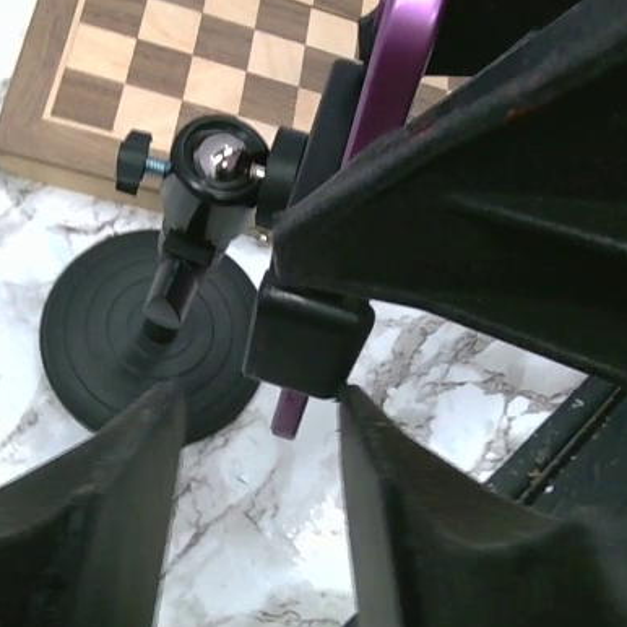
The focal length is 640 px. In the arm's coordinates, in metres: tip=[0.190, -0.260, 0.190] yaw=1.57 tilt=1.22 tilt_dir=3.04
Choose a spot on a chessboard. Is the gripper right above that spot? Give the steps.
Chessboard: pixel (169, 23)
Where the gripper would land: (259, 399)
Offset right in the image ≈ -0.021 m
Offset up in the image ≈ 0.238 m
Image right, in the arm's axes = (cos(yaw), sin(yaw)) = (cos(1.57), sin(1.57)) = (0.001, 1.000)
Image up, in the arm's axes = (-sin(yaw), cos(yaw)) = (-1.000, 0.001)
Move = offset right * image right + offset up * image up = -0.021 * (0.001, 1.000) + 0.238 * (-1.000, 0.001) = (-0.238, -0.021) m
Target = tip + move = (0.190, -0.260) + (-0.238, -0.021) = (-0.048, -0.281) m
Distance to move = sqrt((-0.238)^2 + (-0.021)^2) = 0.239 m
Lined up (within 0.02 m)? 0.239 >= 0.02, so no
